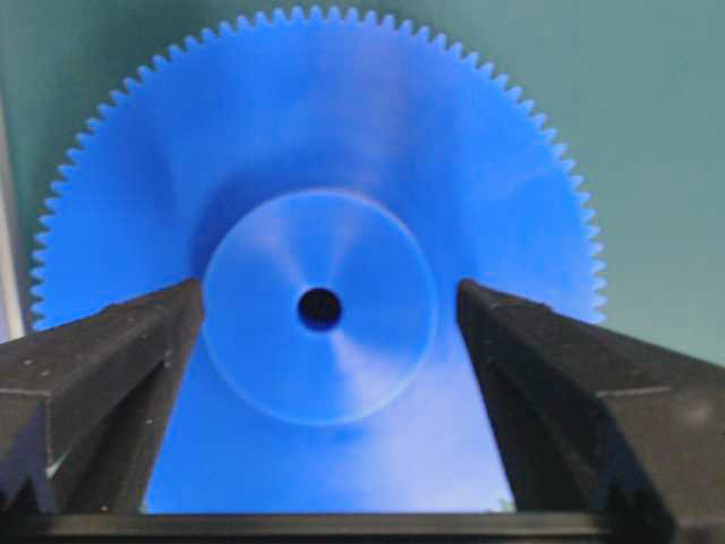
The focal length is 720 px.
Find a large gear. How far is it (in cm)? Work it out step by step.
Position in the image: (317, 203)
Opposite edges: (38, 261), (596, 259)
Apparent span = √((596 - 38)² + (261 - 259)²) = 558 px
Real span ≈ 15.5 cm
Distance from the camera = focal length × real span / apparent span = 720 × 15.5 / 558 = 20.0 cm
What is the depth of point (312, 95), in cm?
19.6
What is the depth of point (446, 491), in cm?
20.4
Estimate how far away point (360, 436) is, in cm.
20.3
